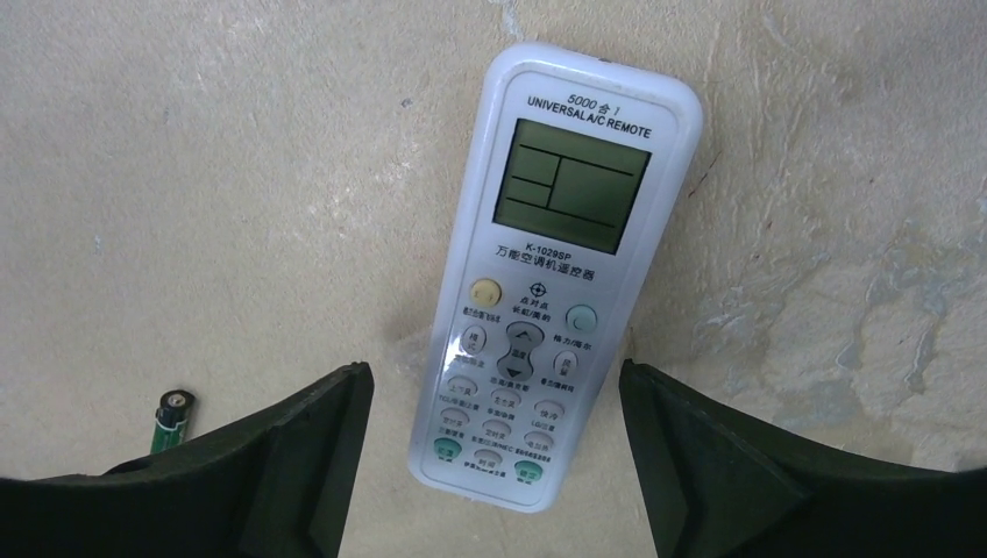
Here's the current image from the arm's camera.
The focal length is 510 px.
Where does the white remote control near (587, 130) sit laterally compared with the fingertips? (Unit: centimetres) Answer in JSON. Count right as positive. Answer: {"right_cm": 2.0}
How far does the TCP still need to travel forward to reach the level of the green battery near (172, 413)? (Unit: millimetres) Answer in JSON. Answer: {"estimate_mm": 7}
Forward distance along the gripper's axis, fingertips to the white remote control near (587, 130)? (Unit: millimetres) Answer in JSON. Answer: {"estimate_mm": 18}
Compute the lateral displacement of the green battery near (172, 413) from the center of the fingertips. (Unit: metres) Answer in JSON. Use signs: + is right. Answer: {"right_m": -0.115}
